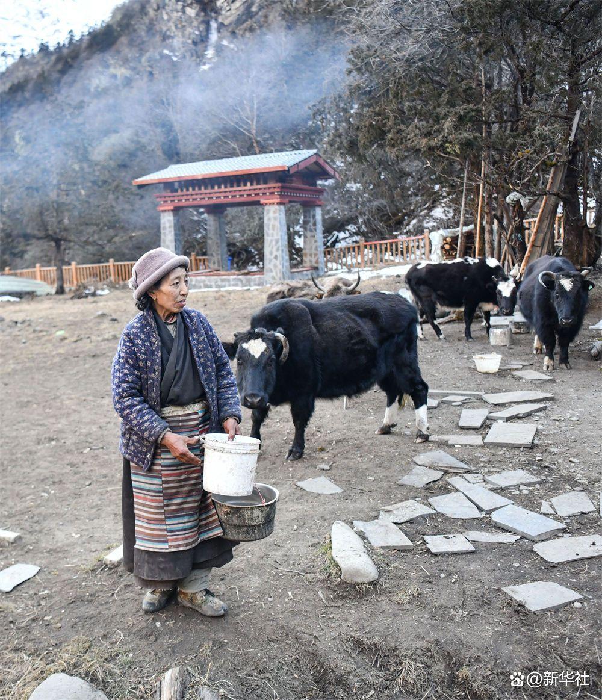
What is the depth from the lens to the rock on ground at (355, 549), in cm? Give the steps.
Edge pixels: (337, 521), (363, 583)
Physical size across the view ~ 39.4 cm
Size in the image = sqrt((363 - 337)**2 + (583 - 521)**2) = 67 px
Focal length ~ 640 px
Distance = focal length * physical size / size in the image = 640 * 39.4 / 67 = 376.4 cm
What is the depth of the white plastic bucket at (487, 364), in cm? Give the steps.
Edge pixels: (472, 359), (501, 359)
Physical size across the view ~ 37.9 cm
Size in the image = 501 - 472 = 29 px
Distance = focal length * physical size / size in the image = 640 * 37.9 / 29 = 836.4 cm
